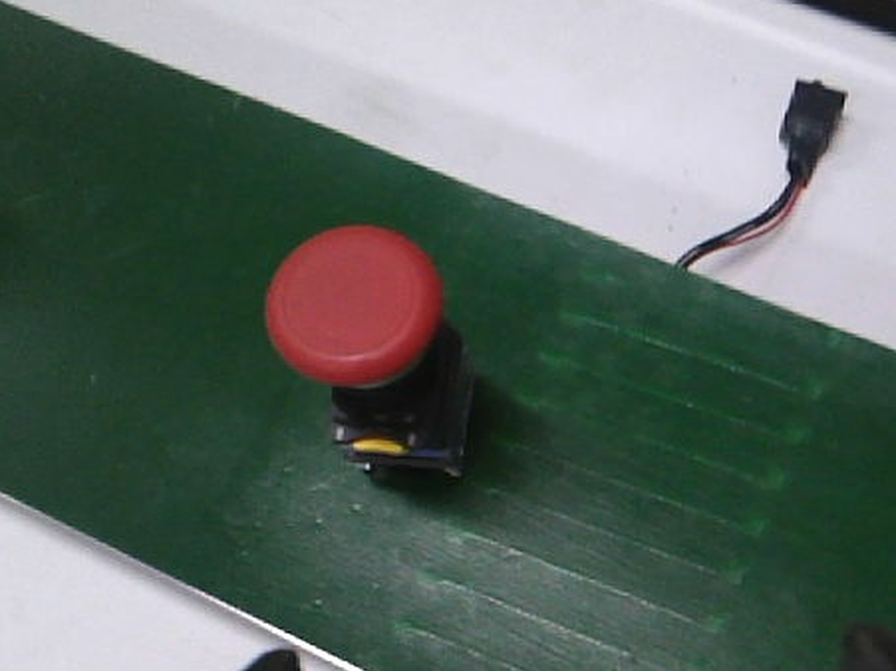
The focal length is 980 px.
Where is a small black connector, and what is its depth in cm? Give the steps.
Position in the image: (815, 108)
Opposite edges: (791, 175), (824, 84)
Span in the image = sqrt((824 - 791)**2 + (175 - 84)**2) = 97 px
Physical span ~ 3.8 cm
Distance = focal length * physical span / span in the image = 980 * 3.8 / 97 = 38.4 cm
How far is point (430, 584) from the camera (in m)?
0.263
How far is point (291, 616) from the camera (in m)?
0.261
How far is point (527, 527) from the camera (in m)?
0.267
